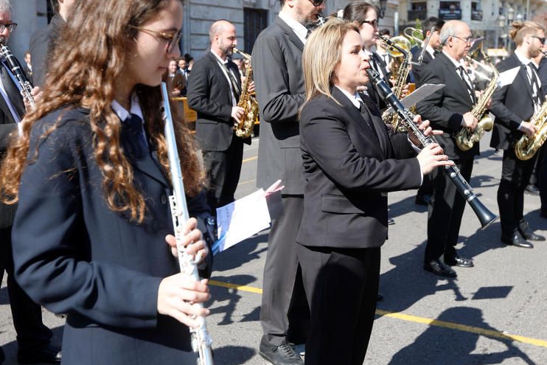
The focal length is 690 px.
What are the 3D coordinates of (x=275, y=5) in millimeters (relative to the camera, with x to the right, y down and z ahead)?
(74, -7015, 27259)

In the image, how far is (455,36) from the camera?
5750mm

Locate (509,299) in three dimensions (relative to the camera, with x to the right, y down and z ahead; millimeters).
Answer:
(1792, 889, 5199)

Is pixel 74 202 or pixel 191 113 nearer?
pixel 74 202

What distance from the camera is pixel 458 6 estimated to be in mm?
54159

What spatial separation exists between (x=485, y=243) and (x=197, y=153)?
17.6ft

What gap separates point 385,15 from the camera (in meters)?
34.2

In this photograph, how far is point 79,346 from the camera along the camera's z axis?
1.75 m

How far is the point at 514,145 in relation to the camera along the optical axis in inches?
265

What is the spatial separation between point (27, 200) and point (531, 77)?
6259mm

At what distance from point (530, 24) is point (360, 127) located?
461cm

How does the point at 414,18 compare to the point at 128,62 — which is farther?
the point at 414,18

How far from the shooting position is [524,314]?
16.0 feet

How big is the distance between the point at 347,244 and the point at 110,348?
1.49 m

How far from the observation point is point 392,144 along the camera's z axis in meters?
3.42

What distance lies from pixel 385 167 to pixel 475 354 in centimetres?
180

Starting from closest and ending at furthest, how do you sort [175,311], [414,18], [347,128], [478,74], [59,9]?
[175,311] → [347,128] → [59,9] → [478,74] → [414,18]

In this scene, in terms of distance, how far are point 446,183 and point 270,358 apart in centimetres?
254

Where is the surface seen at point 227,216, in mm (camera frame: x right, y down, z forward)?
(-144, 106, 2156)

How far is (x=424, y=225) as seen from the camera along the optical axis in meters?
7.66

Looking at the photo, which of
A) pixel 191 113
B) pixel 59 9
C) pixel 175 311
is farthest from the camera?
pixel 191 113

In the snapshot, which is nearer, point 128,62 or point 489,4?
point 128,62

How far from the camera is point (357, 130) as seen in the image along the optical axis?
10.0 ft
